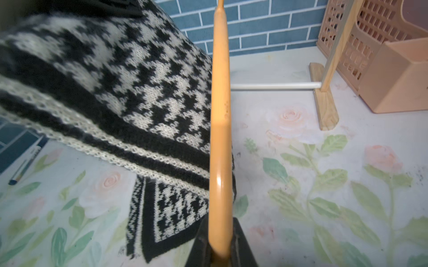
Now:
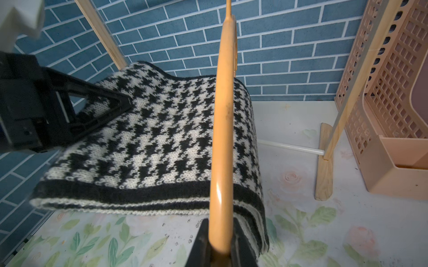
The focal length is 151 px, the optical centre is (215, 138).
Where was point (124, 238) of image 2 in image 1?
[77, 224]
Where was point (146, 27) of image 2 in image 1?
out of view
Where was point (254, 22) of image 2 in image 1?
out of view
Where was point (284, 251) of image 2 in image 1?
[301, 188]
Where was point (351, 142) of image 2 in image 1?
[343, 75]
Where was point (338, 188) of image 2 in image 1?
[342, 116]
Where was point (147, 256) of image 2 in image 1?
[114, 238]
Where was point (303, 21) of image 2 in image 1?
out of view
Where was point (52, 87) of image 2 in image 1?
moved
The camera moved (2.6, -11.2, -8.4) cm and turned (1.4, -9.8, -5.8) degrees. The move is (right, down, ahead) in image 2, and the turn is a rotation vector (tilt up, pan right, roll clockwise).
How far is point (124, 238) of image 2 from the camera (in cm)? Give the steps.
Match in image 1: (77, 224)
Lens distortion: small, but non-square pixels can throw off triangulation
Depth by eye: about 37.3 cm
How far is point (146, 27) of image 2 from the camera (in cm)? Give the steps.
Match in image 1: out of view, so can't triangulate
Depth by eye: about 57.6 cm
